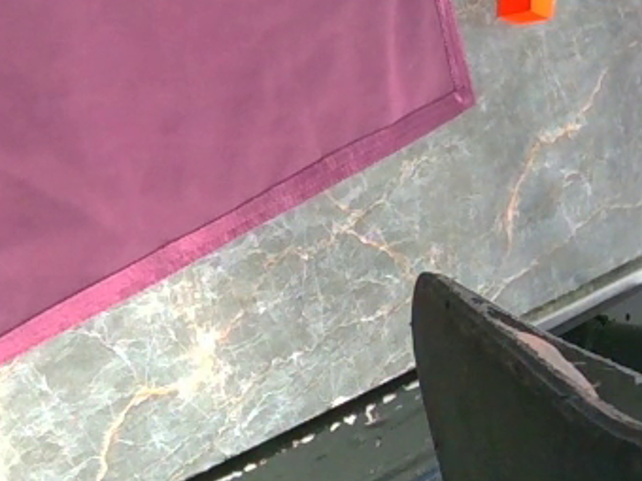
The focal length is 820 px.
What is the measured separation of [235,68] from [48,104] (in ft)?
0.348

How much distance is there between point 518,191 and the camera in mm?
589

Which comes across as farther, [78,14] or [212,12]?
[212,12]

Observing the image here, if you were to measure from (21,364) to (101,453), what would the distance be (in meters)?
0.060

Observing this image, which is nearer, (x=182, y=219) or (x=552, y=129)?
(x=182, y=219)

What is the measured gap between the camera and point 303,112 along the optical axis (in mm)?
443

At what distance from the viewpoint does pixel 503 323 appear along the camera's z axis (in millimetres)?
118

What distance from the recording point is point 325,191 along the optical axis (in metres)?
0.457

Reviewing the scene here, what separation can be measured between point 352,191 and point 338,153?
0.94 inches

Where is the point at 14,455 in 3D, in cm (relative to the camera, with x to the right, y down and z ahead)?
(-13.0, 9.2, 33.6)

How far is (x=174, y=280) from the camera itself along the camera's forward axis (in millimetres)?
389

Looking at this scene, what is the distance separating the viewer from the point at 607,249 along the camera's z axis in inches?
26.58

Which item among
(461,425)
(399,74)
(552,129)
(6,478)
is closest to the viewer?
(461,425)

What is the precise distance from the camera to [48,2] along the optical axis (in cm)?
33.3

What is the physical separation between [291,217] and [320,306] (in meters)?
0.053

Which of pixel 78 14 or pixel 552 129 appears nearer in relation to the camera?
pixel 78 14

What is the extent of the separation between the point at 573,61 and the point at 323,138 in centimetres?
26.6

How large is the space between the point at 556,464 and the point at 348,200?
376 mm

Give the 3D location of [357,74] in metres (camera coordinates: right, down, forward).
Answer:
(0.019, -0.095, 0.470)

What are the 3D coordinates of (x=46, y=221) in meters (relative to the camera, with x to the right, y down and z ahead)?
(-0.119, -0.008, 0.339)

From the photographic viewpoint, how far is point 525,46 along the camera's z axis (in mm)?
588

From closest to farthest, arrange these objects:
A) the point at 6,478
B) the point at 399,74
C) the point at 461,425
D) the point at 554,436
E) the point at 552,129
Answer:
the point at 554,436, the point at 461,425, the point at 6,478, the point at 399,74, the point at 552,129

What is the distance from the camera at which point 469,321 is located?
0.407 ft
